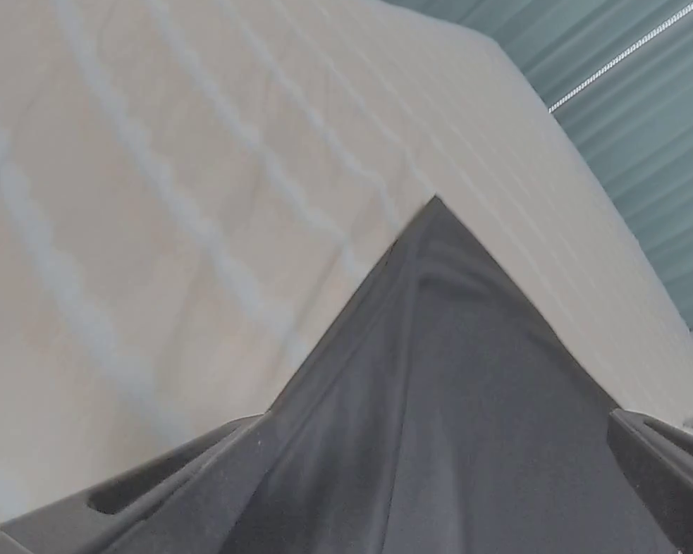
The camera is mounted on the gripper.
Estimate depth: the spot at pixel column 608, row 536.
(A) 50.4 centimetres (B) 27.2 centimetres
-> B
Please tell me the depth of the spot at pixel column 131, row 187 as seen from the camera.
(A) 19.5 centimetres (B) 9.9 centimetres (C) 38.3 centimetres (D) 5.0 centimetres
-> A
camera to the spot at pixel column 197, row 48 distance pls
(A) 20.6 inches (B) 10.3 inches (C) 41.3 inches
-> B
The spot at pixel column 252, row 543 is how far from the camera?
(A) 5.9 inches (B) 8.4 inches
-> A
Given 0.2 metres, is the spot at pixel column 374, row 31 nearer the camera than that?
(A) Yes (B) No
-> B
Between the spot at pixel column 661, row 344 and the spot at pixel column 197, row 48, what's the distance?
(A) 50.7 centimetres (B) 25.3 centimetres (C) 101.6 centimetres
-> C
